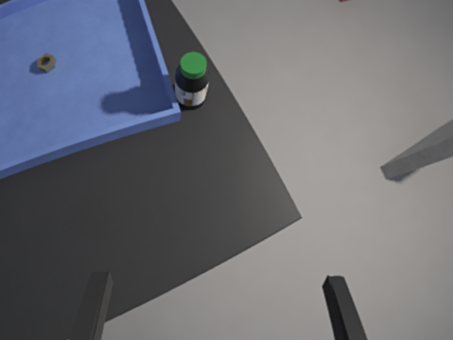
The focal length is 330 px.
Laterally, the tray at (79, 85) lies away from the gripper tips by 19 centimeters to the left.
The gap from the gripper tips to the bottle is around 30 centimeters.
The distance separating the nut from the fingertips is 44 centimeters.
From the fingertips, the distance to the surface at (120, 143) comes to 34 centimeters.
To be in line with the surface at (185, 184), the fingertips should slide 3 centimeters to the left.
